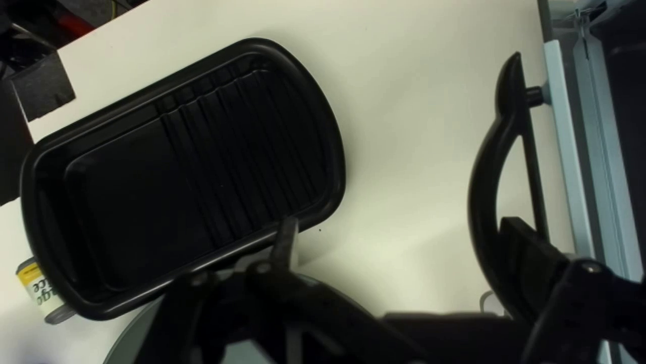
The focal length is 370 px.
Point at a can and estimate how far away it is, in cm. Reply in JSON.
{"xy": [46, 290], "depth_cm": 29.2}
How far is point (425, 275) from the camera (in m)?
0.294
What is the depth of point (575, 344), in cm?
7.7
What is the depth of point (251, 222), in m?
0.306
